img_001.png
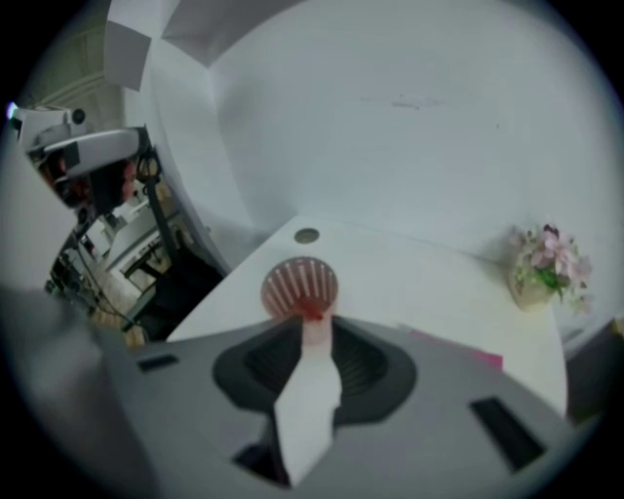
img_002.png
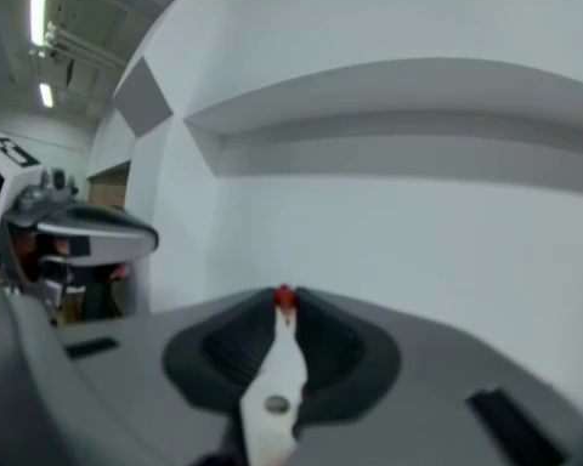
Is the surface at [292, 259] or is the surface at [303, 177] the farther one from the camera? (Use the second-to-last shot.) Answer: surface at [303, 177]
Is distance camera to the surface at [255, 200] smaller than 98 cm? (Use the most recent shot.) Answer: yes
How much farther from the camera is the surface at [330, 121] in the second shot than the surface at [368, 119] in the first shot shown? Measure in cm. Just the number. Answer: 16.2
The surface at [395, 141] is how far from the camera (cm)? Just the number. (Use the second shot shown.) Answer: 32.5
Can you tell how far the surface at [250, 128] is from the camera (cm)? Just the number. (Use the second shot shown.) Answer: 48.6
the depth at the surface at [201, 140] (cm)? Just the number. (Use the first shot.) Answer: 35.7
